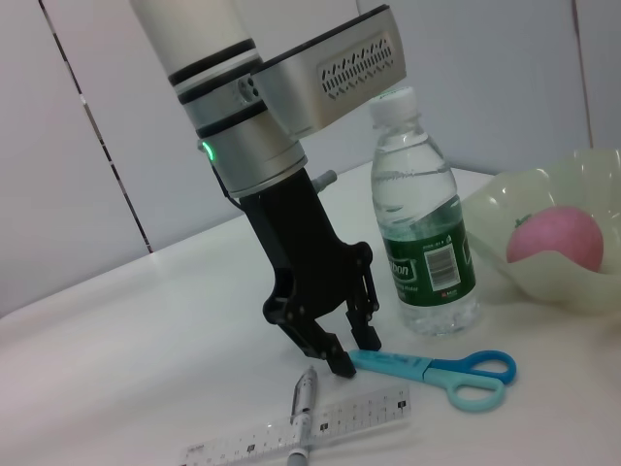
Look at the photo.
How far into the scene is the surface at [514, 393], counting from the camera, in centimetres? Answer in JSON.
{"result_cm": 36.0}
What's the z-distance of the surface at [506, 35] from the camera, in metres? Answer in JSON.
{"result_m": 0.609}
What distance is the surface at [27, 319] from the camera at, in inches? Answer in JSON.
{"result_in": 28.4}
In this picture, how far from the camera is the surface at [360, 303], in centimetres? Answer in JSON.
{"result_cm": 40.5}
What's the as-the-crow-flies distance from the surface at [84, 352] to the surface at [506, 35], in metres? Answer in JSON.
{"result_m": 0.535}
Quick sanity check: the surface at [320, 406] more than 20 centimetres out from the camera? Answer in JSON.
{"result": true}
